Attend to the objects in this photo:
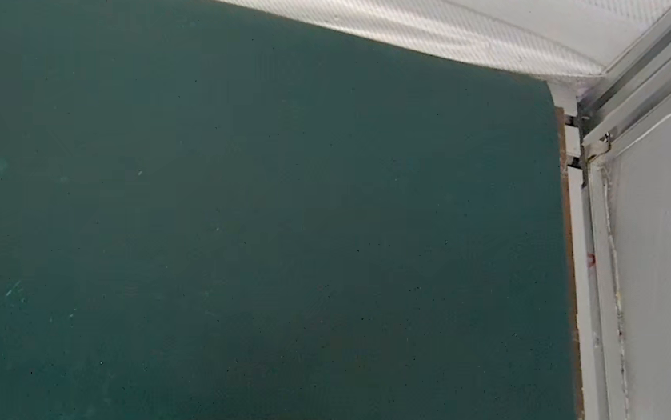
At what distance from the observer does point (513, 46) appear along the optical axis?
37.5 cm

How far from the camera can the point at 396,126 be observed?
1.070ft

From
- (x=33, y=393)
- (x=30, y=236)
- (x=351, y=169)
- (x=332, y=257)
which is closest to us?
(x=33, y=393)

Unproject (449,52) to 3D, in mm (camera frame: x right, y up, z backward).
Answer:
(66, 90, -370)

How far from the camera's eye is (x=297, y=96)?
0.32 m

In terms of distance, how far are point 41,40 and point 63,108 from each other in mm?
46

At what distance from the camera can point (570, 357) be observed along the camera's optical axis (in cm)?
28.9

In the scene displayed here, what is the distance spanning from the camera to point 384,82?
339mm

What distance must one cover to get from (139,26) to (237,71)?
63 mm

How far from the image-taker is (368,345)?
262 mm

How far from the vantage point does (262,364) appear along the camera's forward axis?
9.55 inches

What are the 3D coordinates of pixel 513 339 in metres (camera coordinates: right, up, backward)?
(0.084, -0.061, -0.285)

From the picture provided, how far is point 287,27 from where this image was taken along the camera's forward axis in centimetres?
33.8

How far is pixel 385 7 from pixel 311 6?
45mm

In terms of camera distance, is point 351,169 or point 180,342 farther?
point 351,169

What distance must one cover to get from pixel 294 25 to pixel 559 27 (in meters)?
0.16

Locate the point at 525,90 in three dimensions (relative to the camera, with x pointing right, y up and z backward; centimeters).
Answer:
(10.9, 6.5, -36.3)

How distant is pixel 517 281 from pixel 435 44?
0.15 meters

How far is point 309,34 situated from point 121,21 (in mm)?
112

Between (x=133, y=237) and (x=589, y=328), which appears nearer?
(x=133, y=237)

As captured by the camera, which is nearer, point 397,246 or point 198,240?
point 198,240

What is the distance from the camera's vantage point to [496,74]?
1.192 feet

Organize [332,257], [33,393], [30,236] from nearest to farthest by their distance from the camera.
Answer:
[33,393] < [30,236] < [332,257]
